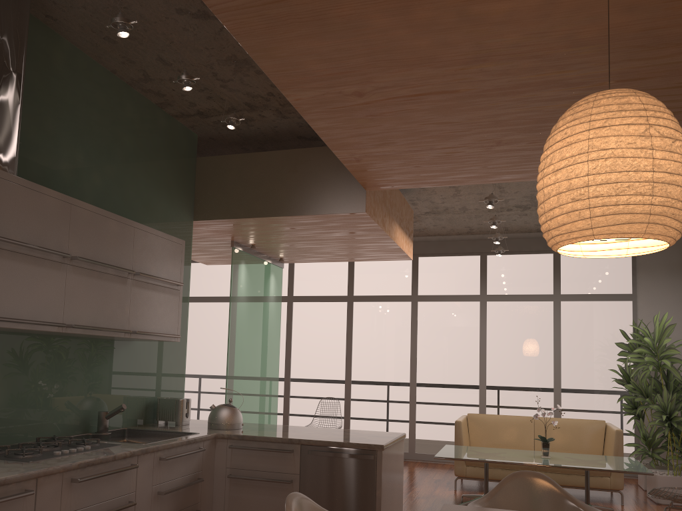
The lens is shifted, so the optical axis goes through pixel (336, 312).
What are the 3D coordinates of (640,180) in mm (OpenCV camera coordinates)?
(786, -342, 1522)

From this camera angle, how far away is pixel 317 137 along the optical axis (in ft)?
17.0

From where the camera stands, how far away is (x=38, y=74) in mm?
3496

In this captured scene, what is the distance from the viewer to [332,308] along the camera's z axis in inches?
368

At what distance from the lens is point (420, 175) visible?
169 inches

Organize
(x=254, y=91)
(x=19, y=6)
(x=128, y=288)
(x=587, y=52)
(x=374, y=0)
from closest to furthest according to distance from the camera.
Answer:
(x=374, y=0), (x=587, y=52), (x=19, y=6), (x=128, y=288), (x=254, y=91)

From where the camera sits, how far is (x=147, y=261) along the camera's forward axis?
12.8 ft

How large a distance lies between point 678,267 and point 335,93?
677 cm

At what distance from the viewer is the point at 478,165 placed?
4.03 meters

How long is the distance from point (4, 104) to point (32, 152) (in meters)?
0.56

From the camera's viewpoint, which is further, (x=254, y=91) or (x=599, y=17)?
(x=254, y=91)

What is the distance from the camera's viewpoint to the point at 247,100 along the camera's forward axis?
4.50 meters

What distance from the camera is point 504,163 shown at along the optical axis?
398 cm

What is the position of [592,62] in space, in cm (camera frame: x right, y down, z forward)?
(115, -113, 265)

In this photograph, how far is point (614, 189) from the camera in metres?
1.54

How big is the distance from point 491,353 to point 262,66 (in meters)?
6.59

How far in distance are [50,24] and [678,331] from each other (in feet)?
25.9

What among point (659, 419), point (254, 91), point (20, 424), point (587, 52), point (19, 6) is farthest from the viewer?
point (659, 419)

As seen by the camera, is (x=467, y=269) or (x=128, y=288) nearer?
(x=128, y=288)

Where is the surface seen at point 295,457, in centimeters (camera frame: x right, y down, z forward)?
(-28, 97, 393)

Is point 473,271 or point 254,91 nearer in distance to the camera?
point 254,91

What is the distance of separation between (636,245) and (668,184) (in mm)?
339

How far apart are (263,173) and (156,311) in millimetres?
1657
